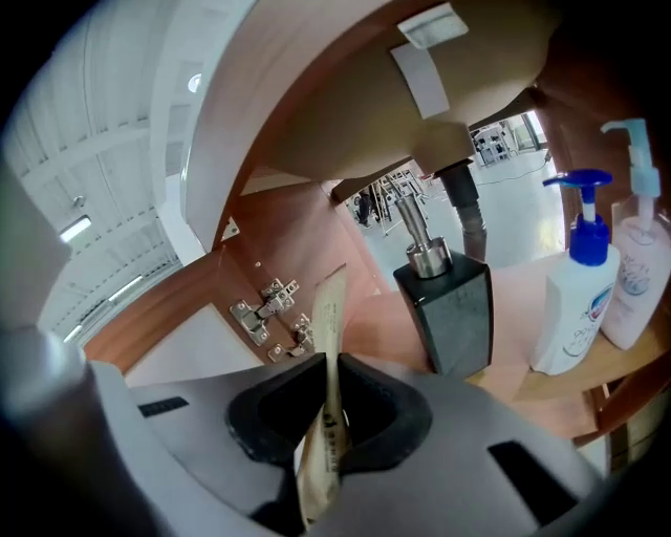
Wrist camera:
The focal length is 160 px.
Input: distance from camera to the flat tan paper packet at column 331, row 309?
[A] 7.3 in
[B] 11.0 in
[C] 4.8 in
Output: C
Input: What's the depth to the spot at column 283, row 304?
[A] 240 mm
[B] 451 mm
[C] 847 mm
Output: A
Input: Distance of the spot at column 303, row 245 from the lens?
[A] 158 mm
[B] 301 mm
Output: B
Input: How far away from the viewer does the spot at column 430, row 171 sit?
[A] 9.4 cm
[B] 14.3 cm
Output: B
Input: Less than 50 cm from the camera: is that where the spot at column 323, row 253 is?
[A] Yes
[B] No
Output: A
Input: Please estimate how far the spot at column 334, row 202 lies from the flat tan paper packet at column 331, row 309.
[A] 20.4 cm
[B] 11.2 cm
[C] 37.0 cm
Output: C
